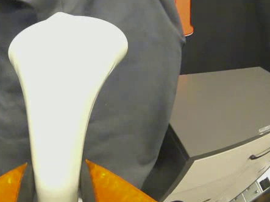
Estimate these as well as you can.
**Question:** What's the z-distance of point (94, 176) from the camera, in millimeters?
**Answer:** 124

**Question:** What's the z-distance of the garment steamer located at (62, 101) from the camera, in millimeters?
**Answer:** 122

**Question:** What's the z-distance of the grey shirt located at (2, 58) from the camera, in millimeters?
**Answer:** 229

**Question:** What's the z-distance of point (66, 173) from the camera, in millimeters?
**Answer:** 120

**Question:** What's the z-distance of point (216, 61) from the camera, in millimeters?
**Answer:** 1432

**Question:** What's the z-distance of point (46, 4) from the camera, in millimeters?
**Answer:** 224

